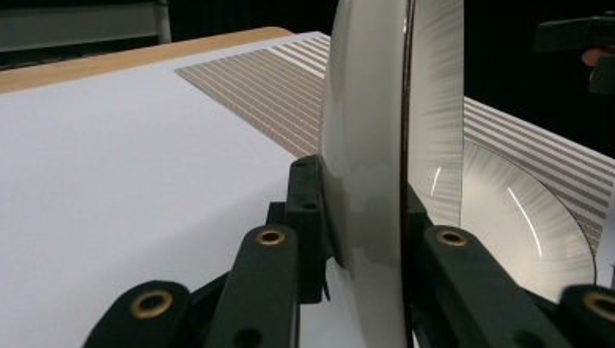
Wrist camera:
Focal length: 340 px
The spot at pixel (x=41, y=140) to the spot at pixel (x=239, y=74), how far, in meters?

0.222

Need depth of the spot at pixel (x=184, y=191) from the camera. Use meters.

0.264

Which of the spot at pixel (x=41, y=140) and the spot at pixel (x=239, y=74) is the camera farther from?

spot at pixel (x=239, y=74)

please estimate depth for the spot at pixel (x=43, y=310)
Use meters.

0.181

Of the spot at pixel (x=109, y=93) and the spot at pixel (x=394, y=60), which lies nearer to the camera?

spot at pixel (x=394, y=60)

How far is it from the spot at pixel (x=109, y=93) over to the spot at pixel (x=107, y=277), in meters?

0.231

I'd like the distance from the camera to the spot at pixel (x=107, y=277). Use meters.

0.201

